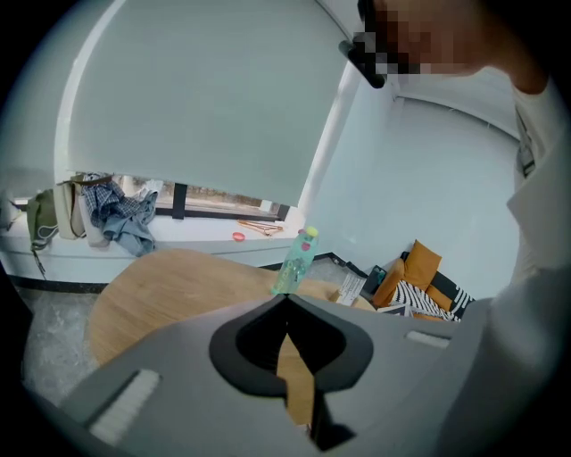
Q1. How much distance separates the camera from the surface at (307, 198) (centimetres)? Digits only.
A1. 114.9

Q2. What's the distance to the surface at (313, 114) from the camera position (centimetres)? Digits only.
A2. 86.0

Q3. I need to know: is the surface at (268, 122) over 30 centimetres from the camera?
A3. yep

